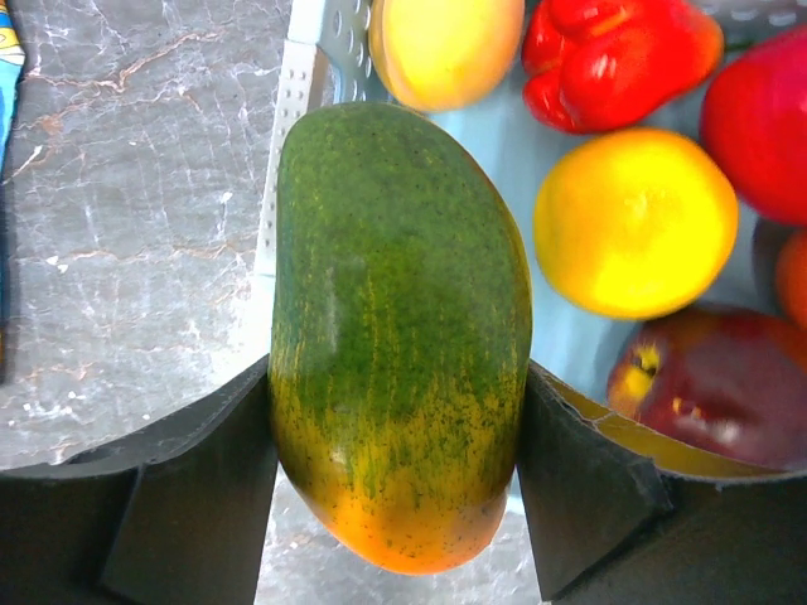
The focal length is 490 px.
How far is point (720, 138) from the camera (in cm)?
18.7
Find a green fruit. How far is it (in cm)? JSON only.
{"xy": [391, 277], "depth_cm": 9.7}
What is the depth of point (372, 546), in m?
0.11
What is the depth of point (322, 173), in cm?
10.3
